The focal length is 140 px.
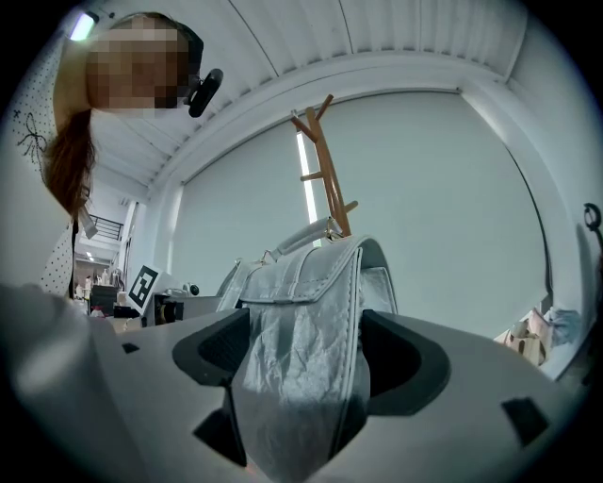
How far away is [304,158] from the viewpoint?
2.950 ft

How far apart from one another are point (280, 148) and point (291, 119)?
0.830m

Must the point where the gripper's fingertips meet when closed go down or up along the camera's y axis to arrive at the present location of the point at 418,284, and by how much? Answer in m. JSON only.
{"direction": "down", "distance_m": 0.154}

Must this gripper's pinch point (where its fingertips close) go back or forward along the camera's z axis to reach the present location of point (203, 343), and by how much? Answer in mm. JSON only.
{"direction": "back", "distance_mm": 64}

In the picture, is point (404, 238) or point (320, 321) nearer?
point (320, 321)

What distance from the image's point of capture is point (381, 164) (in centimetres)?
71.2

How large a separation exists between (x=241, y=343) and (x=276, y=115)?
5.068 feet

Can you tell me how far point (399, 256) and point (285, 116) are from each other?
4.605 feet

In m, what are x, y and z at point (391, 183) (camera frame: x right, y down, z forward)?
(0.486, -0.305, 0.672)

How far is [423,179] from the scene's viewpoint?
2.004ft

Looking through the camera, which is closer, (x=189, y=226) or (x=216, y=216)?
(x=216, y=216)

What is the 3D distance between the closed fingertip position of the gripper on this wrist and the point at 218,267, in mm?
1089

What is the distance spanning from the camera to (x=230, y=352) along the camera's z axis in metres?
0.059

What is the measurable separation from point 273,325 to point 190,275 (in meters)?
1.462

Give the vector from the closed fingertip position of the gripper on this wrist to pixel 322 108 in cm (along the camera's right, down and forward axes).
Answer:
(6.9, -44.9, 22.9)

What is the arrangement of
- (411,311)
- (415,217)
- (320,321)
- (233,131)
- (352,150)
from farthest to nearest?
(233,131), (352,150), (415,217), (411,311), (320,321)

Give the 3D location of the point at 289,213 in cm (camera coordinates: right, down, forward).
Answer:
(-7.5, -15.6, 84.6)

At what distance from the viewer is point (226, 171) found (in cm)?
120.1

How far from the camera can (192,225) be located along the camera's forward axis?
1.231 meters

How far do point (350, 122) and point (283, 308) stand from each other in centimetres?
124.4

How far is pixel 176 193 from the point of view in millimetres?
1449

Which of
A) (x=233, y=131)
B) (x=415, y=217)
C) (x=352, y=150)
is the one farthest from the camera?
(x=233, y=131)

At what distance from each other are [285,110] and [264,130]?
27.2 centimetres

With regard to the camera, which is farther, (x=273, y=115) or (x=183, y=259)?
(x=183, y=259)

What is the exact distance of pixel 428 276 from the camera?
0.524 m

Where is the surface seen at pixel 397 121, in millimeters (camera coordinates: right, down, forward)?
(676, -844, 725)

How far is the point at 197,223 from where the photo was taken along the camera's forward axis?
120.4cm
